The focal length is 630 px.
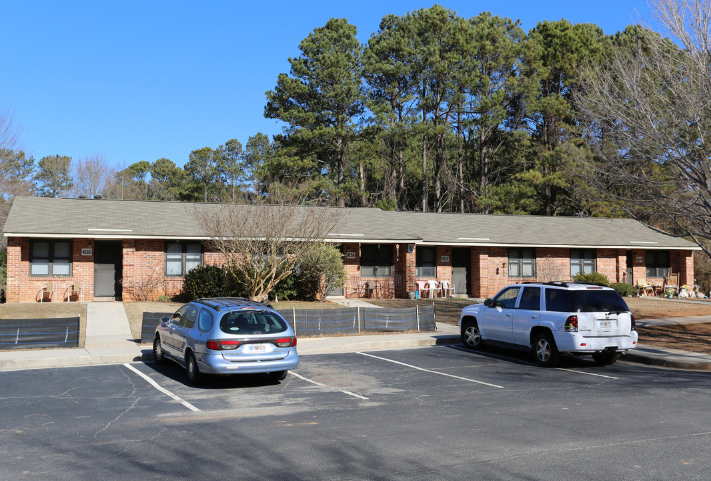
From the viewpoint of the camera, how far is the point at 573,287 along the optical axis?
13742 mm

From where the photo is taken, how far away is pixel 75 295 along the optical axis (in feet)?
79.2

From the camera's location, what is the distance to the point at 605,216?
1767 inches

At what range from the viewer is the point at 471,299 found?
96.2ft

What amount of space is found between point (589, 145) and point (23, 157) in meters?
57.3

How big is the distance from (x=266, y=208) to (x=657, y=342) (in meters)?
12.7

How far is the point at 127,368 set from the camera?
43.3 feet

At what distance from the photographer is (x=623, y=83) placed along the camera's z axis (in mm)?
18406

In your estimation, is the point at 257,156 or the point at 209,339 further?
the point at 257,156

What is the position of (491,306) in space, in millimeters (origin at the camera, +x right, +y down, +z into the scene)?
(3367, 1629, 15602)

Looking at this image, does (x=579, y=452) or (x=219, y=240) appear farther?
(x=219, y=240)

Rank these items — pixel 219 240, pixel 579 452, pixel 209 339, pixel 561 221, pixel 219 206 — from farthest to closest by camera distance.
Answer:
pixel 561 221, pixel 219 206, pixel 219 240, pixel 209 339, pixel 579 452

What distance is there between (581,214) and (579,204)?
1.20 m

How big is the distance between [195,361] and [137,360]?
3528 millimetres

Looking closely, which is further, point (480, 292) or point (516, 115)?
point (516, 115)

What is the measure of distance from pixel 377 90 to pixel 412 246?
24.4 m

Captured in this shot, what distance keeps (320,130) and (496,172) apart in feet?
50.4

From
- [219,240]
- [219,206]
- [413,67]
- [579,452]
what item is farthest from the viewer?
[413,67]

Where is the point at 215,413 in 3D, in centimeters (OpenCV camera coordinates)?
(-206, 253, 923)

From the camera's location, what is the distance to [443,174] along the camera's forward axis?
52281 mm

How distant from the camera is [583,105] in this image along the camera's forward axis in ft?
64.1

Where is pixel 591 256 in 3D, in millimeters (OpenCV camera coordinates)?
(12334, 855, 32906)

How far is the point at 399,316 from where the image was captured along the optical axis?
753 inches
